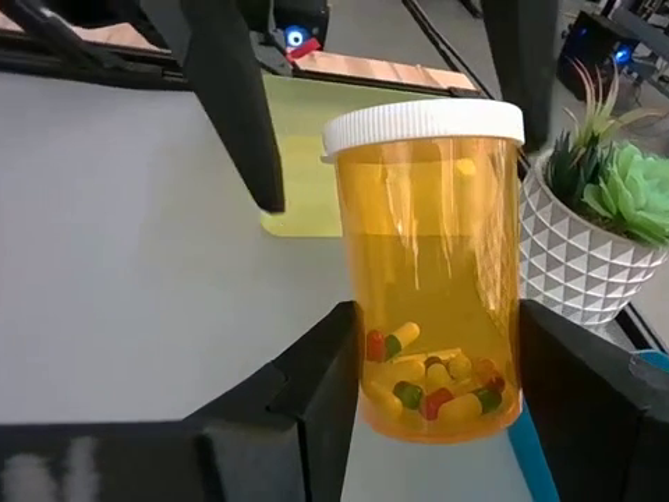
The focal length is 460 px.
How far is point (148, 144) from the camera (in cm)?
45.1
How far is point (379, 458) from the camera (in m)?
0.293
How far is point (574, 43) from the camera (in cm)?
319.9
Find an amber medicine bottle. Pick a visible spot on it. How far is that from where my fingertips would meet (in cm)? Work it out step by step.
Where the fingertips would meet: pixel (447, 325), depth ≈ 10.9 cm
Amber medicine bottle: pixel (434, 251), depth ≈ 8.9 cm
Forward = object depth - fingertip depth = 8.9 - 10.9 = -2.0 cm
Right of the fingertips ≈ -0.5 cm
Down from the fingertips ≈ -1.8 cm
Total distance = sqrt(forward^2 + right^2 + down^2) = sqrt((-2.0)^2 + (-0.5)^2 + (-1.8)^2) = 2.7 cm
